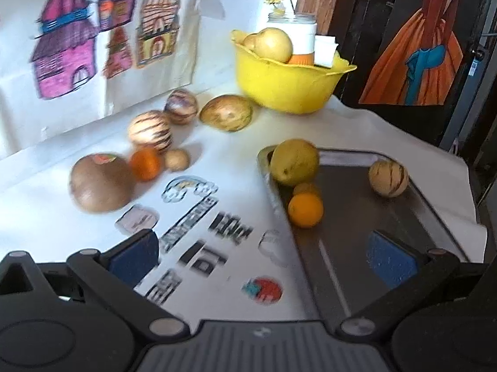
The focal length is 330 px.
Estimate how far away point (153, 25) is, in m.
0.37
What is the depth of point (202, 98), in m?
0.52
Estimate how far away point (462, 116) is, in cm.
172.9
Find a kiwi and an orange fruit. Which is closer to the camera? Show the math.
Kiwi: at (101, 182), depth: about 25.3 cm
Orange fruit: at (304, 208), depth: about 30.9 cm
Compare the depths: 25.3 < 30.9
Answer: kiwi
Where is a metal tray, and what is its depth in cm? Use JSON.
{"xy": [343, 283], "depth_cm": 26.6}
